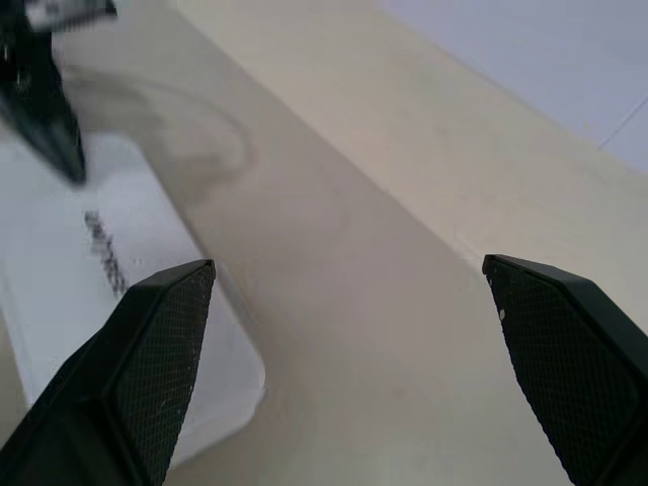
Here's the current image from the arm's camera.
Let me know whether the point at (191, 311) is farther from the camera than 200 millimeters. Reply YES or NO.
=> NO.
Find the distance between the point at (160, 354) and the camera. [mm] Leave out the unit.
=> 69
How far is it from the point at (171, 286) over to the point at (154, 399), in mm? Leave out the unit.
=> 21
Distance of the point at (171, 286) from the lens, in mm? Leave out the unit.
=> 76
